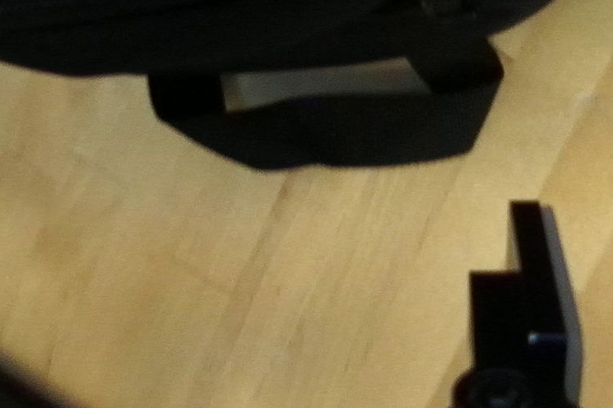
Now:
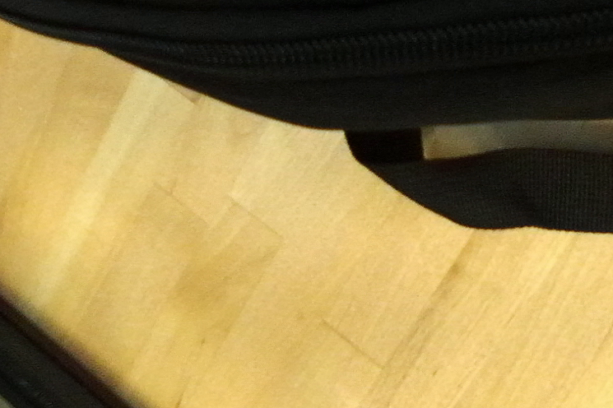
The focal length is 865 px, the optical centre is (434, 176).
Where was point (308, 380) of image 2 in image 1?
[164, 316]
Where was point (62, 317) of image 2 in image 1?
out of view
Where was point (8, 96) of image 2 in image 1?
out of view
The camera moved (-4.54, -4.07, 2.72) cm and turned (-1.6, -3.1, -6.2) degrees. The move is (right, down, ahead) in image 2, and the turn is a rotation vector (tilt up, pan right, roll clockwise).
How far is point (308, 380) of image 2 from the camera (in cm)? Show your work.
Same point in image 1: (164, 316)
Lens distortion: small
With the camera's turn undone = (164, 316) rotated by (1.6, 3.1, 6.2) degrees = (203, 263)
Parallax in y = 263 − 380 = -117 px
Pixels from centre = 263 − 176 = 87 px
Depth = (focal length × move down − pixels from centre × move ahead) / parallax = (865 × (-4.07) − 87 × 2.72) / (-117) = (-3520.55 − 236.64) / (-117) = -3757.19 / (-117) = 32.1 cm
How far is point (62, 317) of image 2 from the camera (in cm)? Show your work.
Same point in image 1: out of view, so can't triangulate
Estimated depth ≈ 35.1 cm
